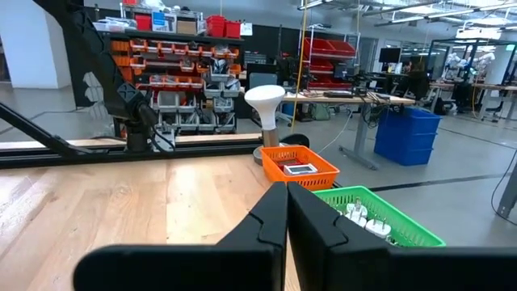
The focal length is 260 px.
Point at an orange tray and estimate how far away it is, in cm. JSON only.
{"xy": [318, 181], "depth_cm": 48.4}
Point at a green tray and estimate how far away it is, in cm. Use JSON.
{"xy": [412, 235], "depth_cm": 33.9}
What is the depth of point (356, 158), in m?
3.128
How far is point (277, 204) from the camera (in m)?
0.082
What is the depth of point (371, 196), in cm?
40.7
